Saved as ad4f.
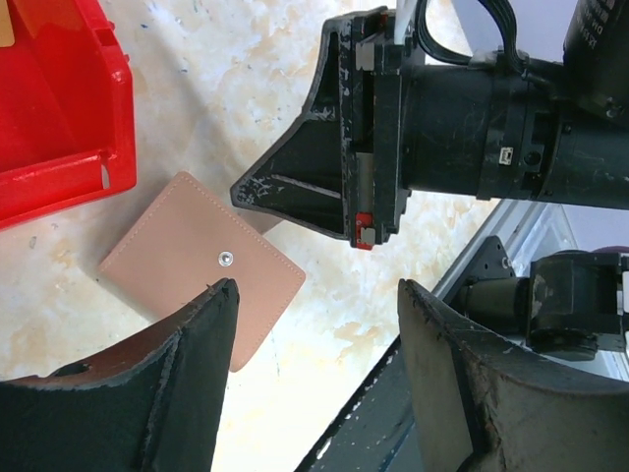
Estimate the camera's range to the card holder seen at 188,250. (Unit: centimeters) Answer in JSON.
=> {"value_cm": 25.2}
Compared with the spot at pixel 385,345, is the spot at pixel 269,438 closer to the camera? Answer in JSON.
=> {"value": true}
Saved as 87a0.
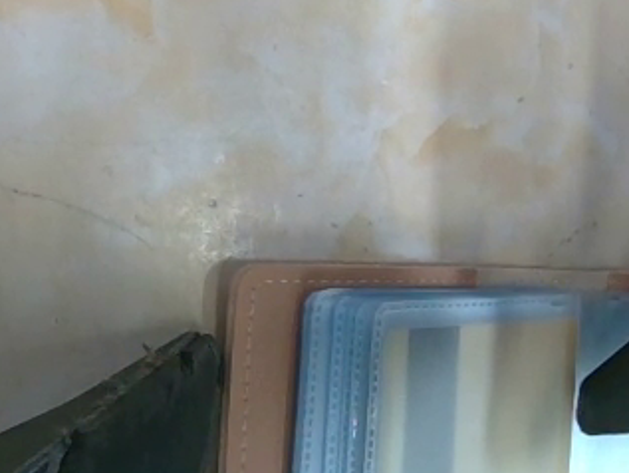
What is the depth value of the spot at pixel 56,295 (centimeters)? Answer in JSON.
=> {"value_cm": 14.4}
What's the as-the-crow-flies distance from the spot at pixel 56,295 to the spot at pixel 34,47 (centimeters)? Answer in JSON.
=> {"value_cm": 3.9}
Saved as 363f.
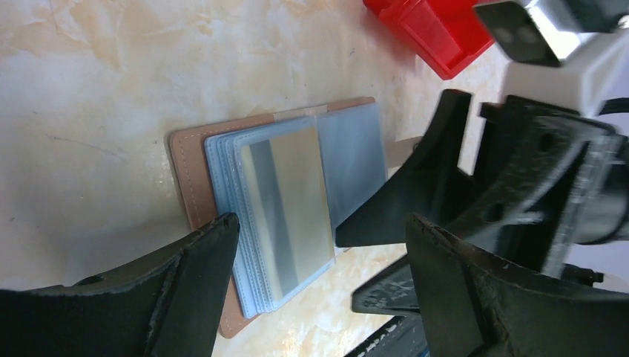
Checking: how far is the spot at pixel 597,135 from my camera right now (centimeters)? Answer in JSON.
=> {"value_cm": 11.4}
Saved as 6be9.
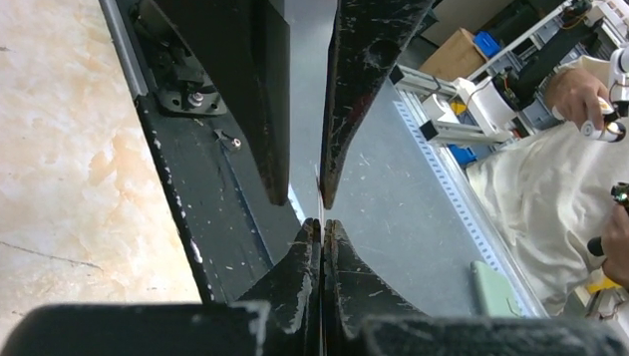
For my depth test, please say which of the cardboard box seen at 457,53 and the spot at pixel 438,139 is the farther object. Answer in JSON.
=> {"value": "cardboard box seen at 457,53"}
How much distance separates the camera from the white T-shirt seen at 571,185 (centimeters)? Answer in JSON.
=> {"value_cm": 92.4}
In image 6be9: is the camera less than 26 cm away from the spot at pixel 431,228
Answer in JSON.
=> {"value": false}
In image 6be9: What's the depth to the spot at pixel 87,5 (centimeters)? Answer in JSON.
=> {"value_cm": 38.0}
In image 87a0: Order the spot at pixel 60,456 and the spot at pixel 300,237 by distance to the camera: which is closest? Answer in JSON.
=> {"value": "spot at pixel 60,456"}
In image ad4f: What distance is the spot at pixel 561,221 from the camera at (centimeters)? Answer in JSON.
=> {"value_cm": 64.4}
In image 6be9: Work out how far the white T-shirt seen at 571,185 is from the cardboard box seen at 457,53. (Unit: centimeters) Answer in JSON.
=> {"value_cm": 288.0}
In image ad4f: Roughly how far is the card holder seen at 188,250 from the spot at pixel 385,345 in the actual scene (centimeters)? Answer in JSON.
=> {"value_cm": 20.1}
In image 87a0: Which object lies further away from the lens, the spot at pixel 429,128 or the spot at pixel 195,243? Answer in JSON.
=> {"value": "spot at pixel 429,128"}
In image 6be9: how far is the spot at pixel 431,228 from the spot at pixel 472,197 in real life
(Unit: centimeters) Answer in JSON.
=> {"value_cm": 21.2}
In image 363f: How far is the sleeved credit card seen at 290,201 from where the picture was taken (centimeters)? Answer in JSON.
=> {"value_cm": 17.5}
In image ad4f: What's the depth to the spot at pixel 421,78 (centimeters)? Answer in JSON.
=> {"value_cm": 17.4}
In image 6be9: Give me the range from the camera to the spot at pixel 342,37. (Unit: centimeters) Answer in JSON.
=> {"value_cm": 9.7}
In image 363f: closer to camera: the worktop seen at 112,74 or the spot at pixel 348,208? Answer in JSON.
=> {"value": "worktop seen at 112,74"}
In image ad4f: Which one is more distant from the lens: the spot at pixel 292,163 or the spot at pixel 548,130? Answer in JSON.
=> {"value": "spot at pixel 292,163"}
